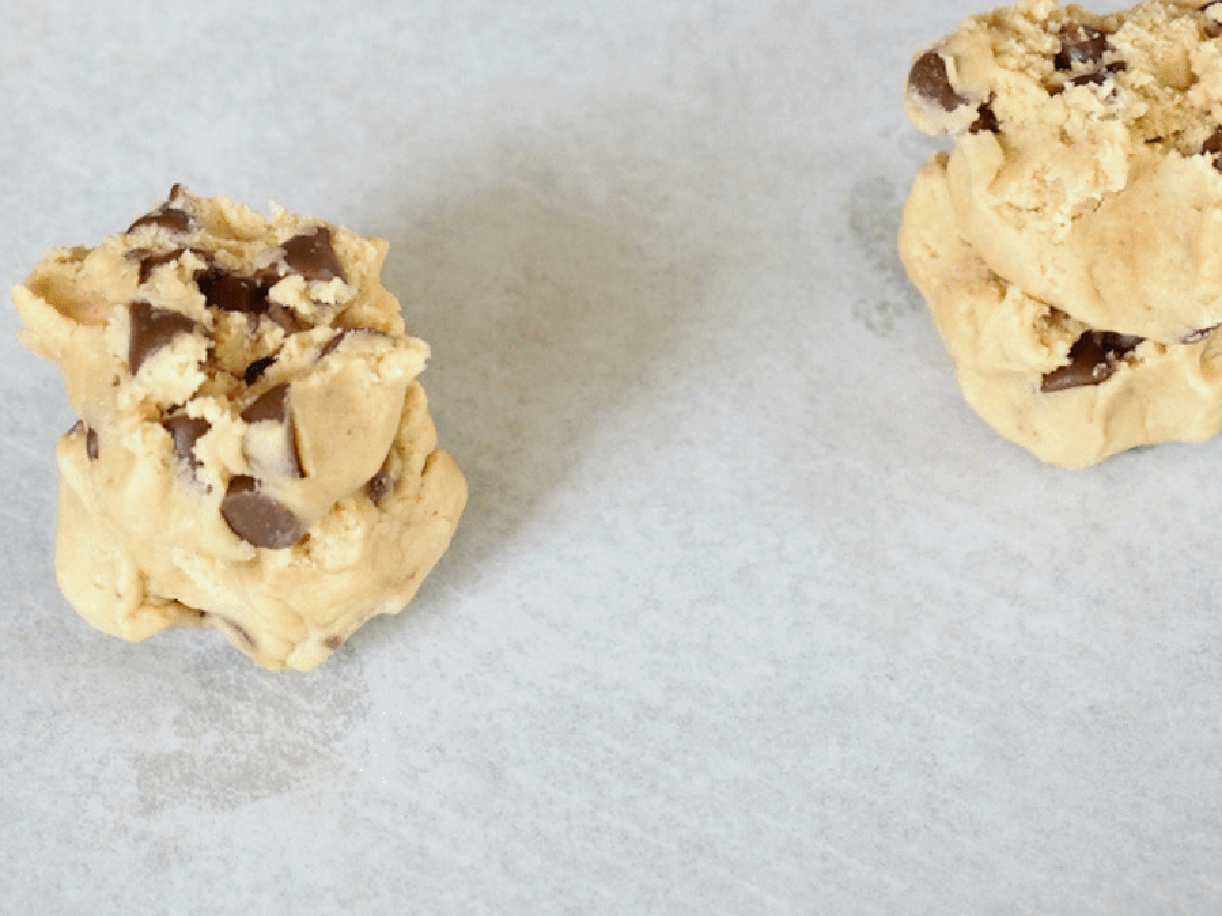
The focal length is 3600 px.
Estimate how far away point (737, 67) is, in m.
0.635
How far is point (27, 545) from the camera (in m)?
0.586
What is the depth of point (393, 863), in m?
0.553
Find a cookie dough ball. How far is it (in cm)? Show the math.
Location: (238, 432)
Edge pixels: (146, 216), (330, 653)
Size in pixels = sqrt((330 - 146)**2 + (653 - 216)**2) = 474 px
Physical size ~ 7.3 cm
Distance = focal length * physical size / size in pixels = 3600 * 7.3 / 474 = 55.4 cm
